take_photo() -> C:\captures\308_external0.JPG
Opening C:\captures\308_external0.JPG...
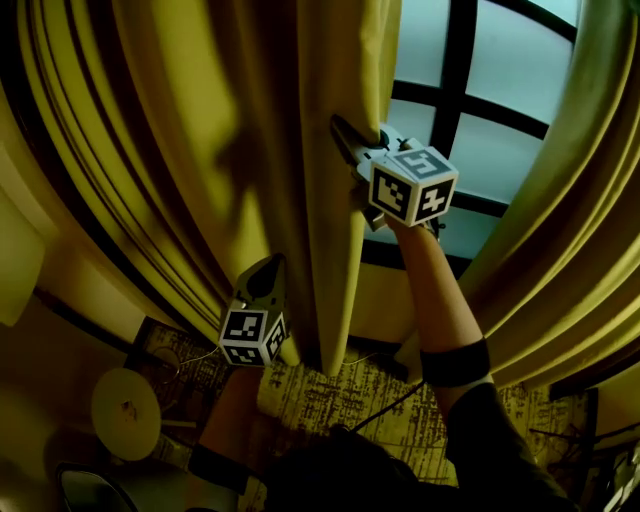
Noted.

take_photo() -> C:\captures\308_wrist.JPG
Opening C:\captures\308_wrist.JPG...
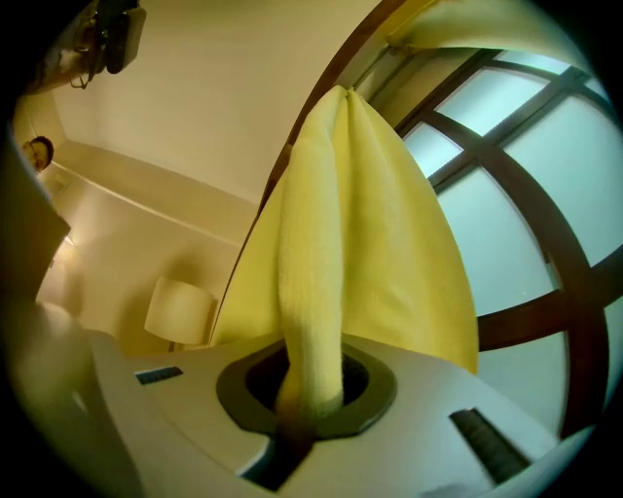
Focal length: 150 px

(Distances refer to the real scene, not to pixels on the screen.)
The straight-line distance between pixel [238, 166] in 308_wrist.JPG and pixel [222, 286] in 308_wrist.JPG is 46.8 inches.
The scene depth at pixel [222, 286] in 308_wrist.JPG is 46.2 inches.
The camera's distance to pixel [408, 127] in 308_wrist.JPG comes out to 12.6 inches.
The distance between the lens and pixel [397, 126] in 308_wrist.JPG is 14.3 inches.
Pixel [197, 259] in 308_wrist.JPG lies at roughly 45.3 inches from the camera.
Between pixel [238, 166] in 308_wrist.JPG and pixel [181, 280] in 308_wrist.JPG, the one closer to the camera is pixel [181, 280] in 308_wrist.JPG.
